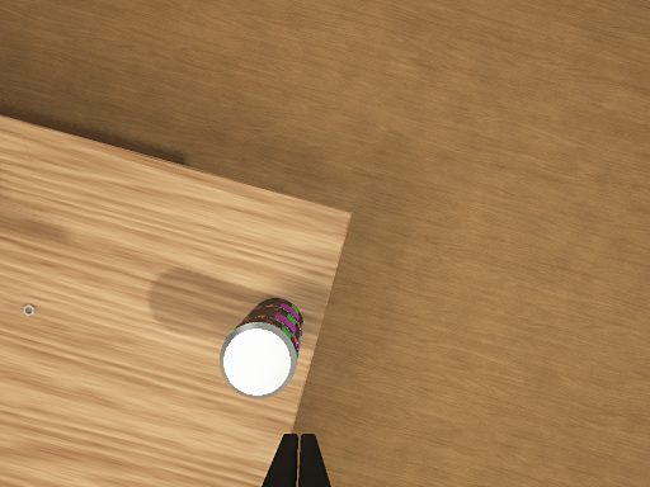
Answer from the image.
Q1. The nut at [33, 310] nearer to the lens than the can at [263, 349]?
A1. no

Q2. how far the spot at pixel [607, 254] from the spot at pixel [507, 217]
Report lengths in mm. Roughly is fine.
A2. approx. 243 mm

Q3. For this image, determine the depth of the spot at pixel [507, 217]. Report lengths in mm. Roughly is fine.
A3. approx. 1089 mm

Q4. Any idea how far the nut at [33, 310] is from the spot at pixel [533, 213], in mm? Roughly is fine.
A4. approx. 989 mm

